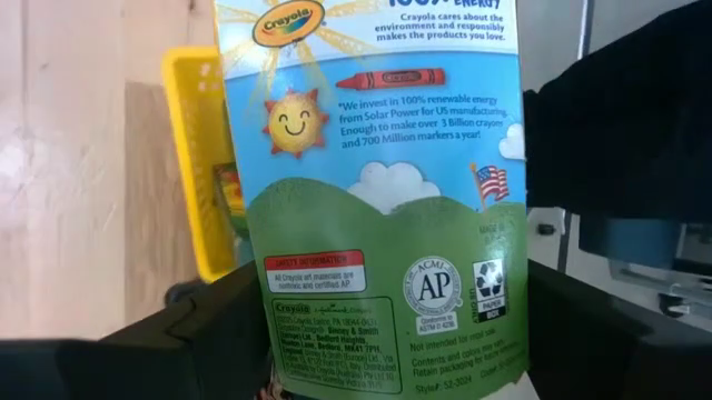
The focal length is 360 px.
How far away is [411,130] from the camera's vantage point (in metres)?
0.076

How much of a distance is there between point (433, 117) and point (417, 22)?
21mm

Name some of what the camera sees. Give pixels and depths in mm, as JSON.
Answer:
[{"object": "crayon box", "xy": [378, 190], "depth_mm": 75}]

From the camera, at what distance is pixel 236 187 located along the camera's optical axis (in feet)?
0.634

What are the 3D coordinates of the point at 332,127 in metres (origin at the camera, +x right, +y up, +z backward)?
(-0.006, 0.016, -0.076)

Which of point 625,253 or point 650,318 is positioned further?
point 625,253

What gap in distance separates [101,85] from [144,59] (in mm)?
26

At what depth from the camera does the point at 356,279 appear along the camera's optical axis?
75 mm

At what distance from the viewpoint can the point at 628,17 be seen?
180.1 cm

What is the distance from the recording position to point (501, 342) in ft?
0.261

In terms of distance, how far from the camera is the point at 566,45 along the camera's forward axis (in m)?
1.618

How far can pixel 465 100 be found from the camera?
0.079 meters

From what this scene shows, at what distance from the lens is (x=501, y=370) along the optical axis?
0.079m

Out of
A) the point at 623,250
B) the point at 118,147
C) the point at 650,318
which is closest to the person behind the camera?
the point at 650,318

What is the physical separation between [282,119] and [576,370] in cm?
8.0

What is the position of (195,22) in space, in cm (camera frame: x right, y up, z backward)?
(-9.7, 10.8, -21.3)

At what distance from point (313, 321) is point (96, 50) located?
0.677 feet
